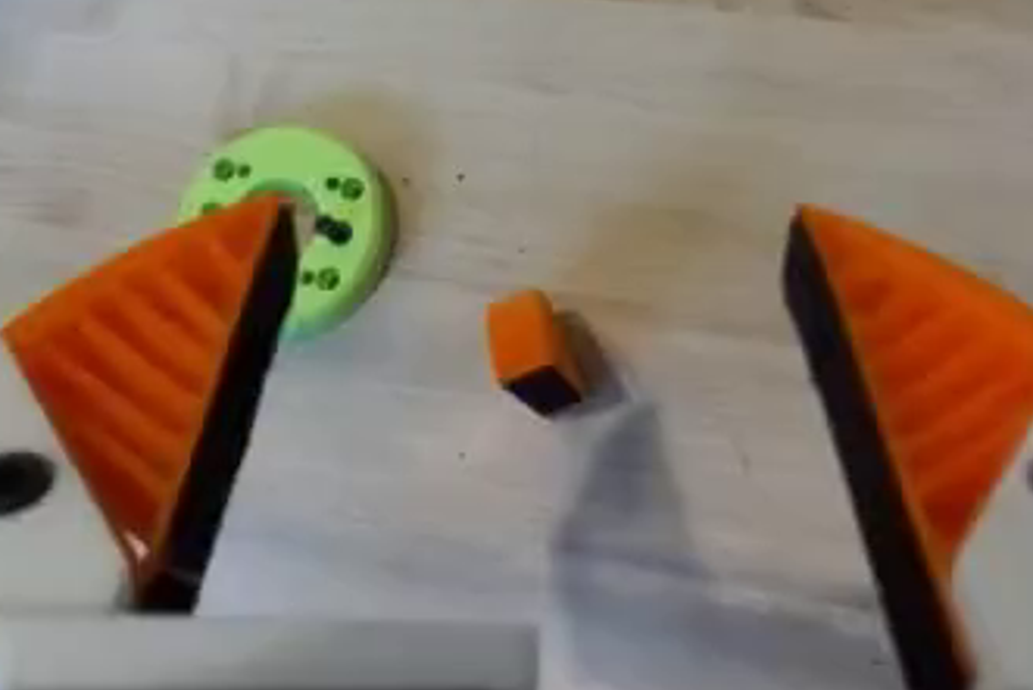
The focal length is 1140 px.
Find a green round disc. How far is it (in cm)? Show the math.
Location: (291, 163)
Endpoints: (228, 142), (369, 296)
Apparent span = sqrt((369 - 228)^2 + (296 - 142)^2) = 209 px
Real span ≈ 9.0 cm
Distance from the camera = focal length * real span / apparent span = 1140 * 9.0 / 209 = 49.1 cm
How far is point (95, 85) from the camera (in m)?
0.524
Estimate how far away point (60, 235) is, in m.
0.502
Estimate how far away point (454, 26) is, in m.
0.500
